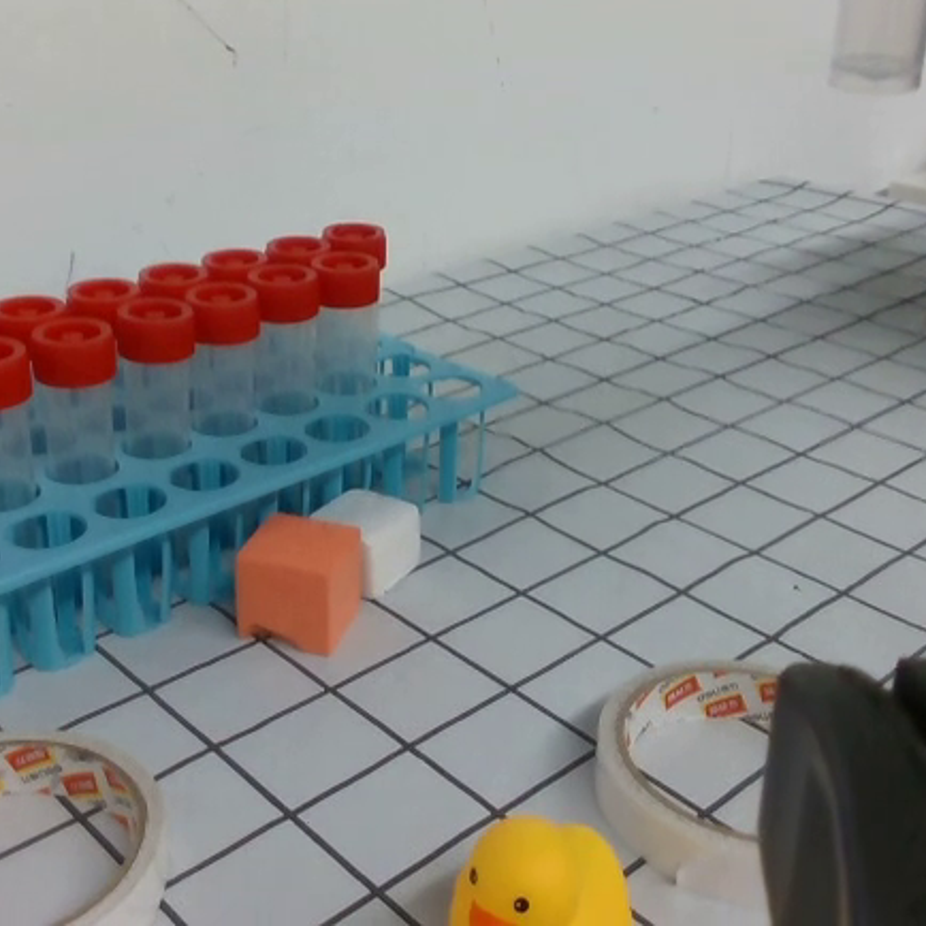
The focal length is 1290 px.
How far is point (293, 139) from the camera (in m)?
0.780
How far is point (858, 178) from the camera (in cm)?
125.0
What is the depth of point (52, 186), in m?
0.685
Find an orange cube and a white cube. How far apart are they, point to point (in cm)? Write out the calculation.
Orange cube: pixel (301, 564), depth ≈ 47.0 cm
White cube: pixel (391, 532), depth ≈ 51.0 cm
Gap in the image plane ≈ 3.4 cm
Depth gap = 51.0 - 47.0 = 4.0 cm
Distance = sqrt(gap in the image plane^2 + depth gap^2) = sqrt(3.4^2 + 4.0^2) = 5.2 cm
